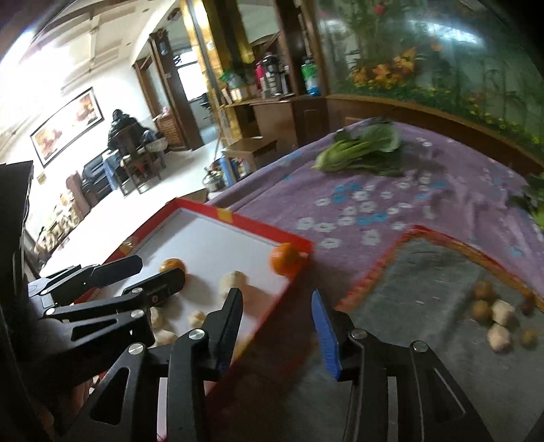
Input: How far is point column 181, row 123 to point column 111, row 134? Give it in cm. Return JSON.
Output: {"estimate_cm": 137.7}
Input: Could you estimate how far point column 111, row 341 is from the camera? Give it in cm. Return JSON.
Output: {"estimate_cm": 6.1}
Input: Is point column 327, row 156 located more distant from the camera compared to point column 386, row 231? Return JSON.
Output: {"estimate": true}
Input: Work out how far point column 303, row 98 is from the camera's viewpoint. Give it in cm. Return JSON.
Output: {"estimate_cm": 122.0}
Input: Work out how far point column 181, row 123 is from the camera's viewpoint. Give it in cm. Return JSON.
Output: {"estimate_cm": 296.7}
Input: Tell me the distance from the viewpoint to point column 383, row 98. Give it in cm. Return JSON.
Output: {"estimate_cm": 93.0}
